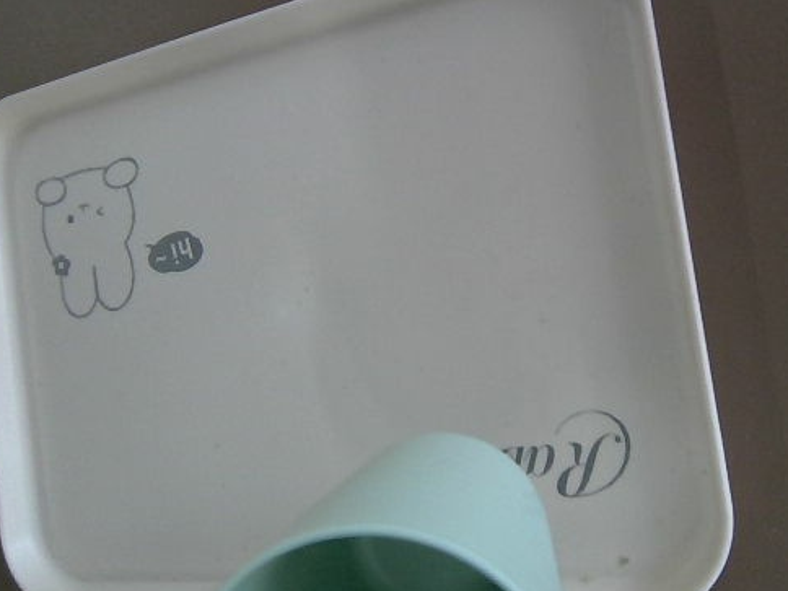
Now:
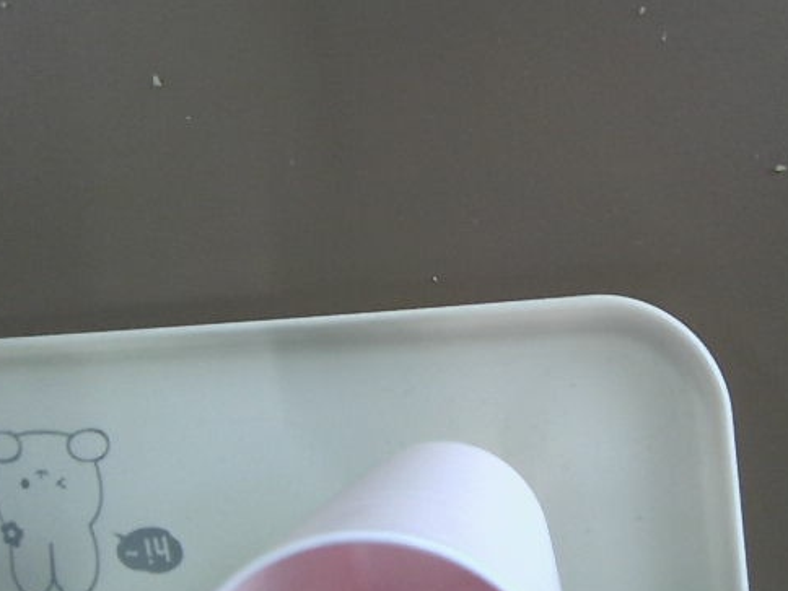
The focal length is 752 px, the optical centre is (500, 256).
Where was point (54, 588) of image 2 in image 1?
[97, 305]
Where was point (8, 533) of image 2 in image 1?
[59, 265]
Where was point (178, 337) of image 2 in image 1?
[190, 57]
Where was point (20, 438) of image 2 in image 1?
[64, 181]
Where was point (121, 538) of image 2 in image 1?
[151, 247]
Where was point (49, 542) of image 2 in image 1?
[92, 266]
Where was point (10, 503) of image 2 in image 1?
[59, 239]
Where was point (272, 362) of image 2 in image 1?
[269, 64]
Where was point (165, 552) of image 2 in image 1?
[188, 251]
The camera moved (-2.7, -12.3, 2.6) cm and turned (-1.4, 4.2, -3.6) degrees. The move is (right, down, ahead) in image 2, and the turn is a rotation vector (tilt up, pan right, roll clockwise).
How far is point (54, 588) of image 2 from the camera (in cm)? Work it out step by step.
In image 1: (97, 305)
Lens distortion: small
Corrected for the turn = (97, 305) rotated by (1.4, -4.2, 3.6) degrees = (22, 260)
Parallax in y = 260 - 588 = -328 px
Pixels from centre = 260 - 256 = 4 px
Depth = (focal length * move down - pixels from centre * move ahead) / parallax = (752 * (-12.3) - 4 * 2.6) / (-328) = (-9249.6 - 10.4) / (-328) = -9260 / (-328) = 28.2 cm
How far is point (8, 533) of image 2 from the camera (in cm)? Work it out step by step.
In image 1: (59, 265)
Lens distortion: small
Corrected for the turn = (59, 265) rotated by (1.4, -4.2, 3.6) degrees = (-18, 216)
Parallax in y = 216 - 533 = -317 px
Pixels from centre = 216 - 256 = -40 px
Depth = (focal length * move down - pixels from centre * move ahead) / parallax = (752 * (-12.3) - (-40) * 2.6) / (-317) = (-9249.6 - (-104)) / (-317) = -9145.6 / (-317) = 28.9 cm
